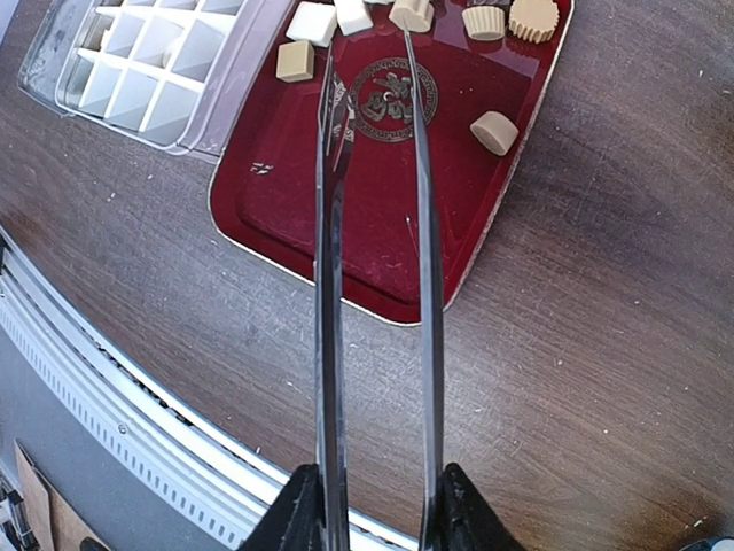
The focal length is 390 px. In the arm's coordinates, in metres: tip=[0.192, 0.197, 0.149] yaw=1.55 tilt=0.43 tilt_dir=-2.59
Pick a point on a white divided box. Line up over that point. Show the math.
White divided box: pixel (146, 54)
Where the gripper would land: (434, 349)
Offset right in the image: about -0.186 m
Offset up in the image: about 0.206 m
Image right, in the arm's axes = (cos(yaw), sin(yaw)) = (cos(1.55), sin(1.55)) = (0.021, 1.000)
Image up, in the arm's axes = (-sin(yaw), cos(yaw)) = (-1.000, 0.021)
Move = offset right * image right + offset up * image up = -0.186 * (0.021, 1.000) + 0.206 * (-1.000, 0.021) = (-0.210, -0.182) m
Target = tip + move = (0.192, 0.197) + (-0.210, -0.182) = (-0.018, 0.015) m
Length of the move = sqrt((-0.210)^2 + (-0.182)^2) = 0.278 m
Already lined up (within 0.02 m)? 0.278 >= 0.02, so no
